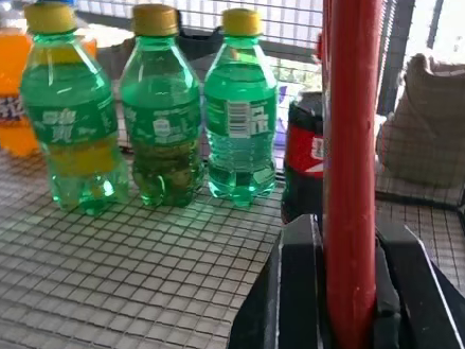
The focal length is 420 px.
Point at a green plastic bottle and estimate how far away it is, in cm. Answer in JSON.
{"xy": [66, 88], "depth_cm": 29.2}
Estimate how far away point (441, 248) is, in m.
0.342
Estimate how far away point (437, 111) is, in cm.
40.6
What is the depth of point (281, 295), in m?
0.067
